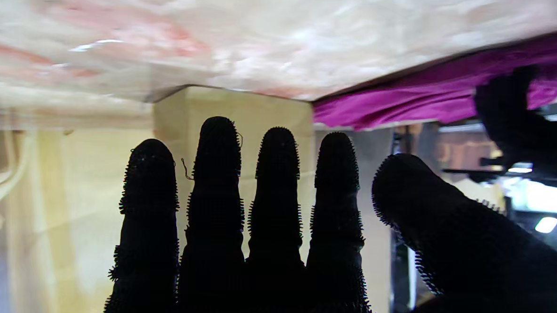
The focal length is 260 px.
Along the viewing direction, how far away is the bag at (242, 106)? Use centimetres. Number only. 31.8
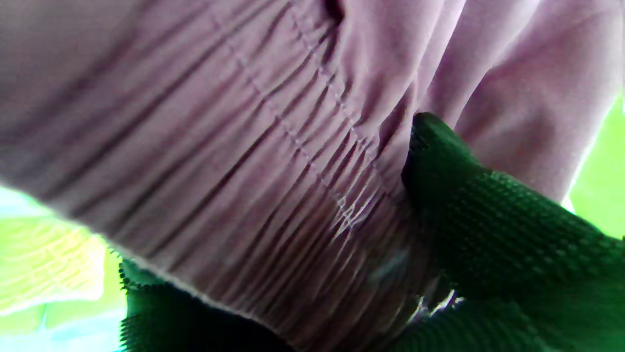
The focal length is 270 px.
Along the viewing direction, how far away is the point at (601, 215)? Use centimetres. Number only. 55.1
